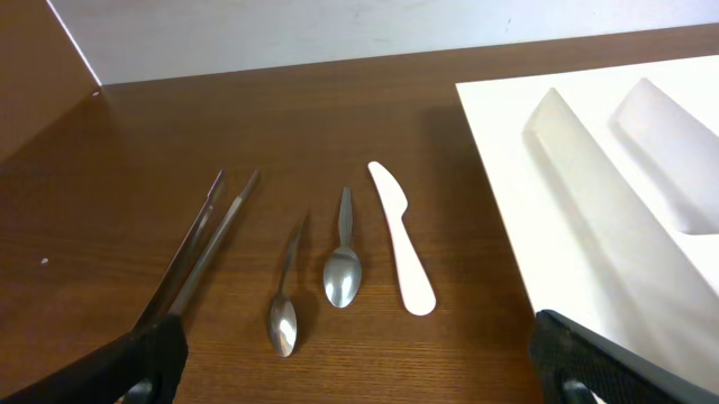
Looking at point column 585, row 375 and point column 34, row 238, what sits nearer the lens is point column 585, row 375.
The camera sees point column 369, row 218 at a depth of 12.8 in.
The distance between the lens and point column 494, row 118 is 14.8 in.
